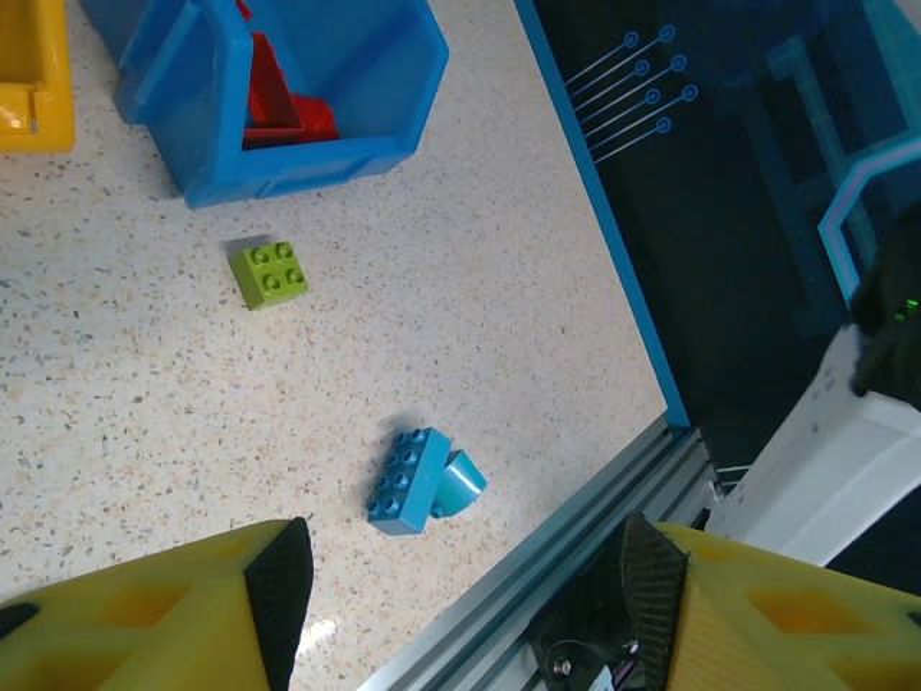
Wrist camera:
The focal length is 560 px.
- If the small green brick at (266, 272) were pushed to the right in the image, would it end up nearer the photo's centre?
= yes
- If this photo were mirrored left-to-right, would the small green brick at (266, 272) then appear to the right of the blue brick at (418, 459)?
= yes
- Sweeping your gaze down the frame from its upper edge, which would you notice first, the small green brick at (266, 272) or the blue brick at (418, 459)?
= the small green brick
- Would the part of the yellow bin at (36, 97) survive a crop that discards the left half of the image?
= no
